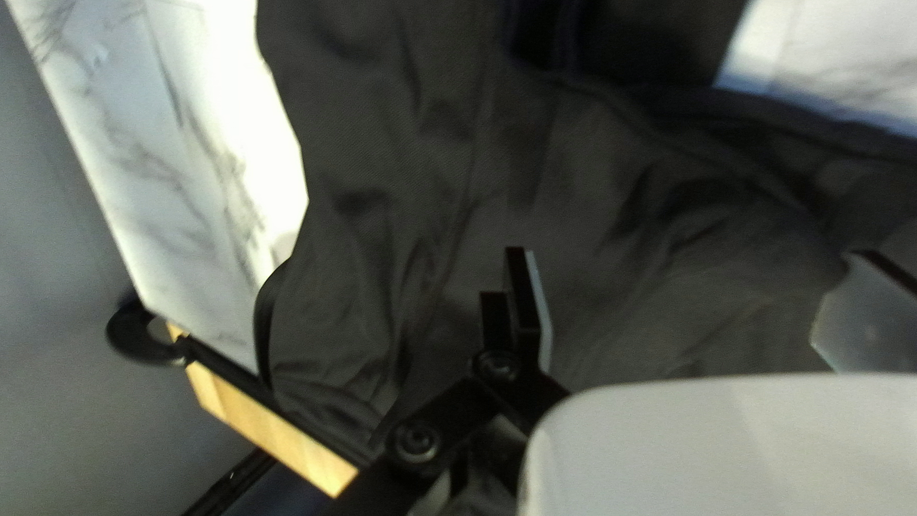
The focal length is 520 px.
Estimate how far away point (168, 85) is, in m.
0.303
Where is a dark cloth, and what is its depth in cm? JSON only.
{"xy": [479, 153], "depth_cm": 19.3}
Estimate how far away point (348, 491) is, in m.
0.087
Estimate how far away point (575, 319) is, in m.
0.201
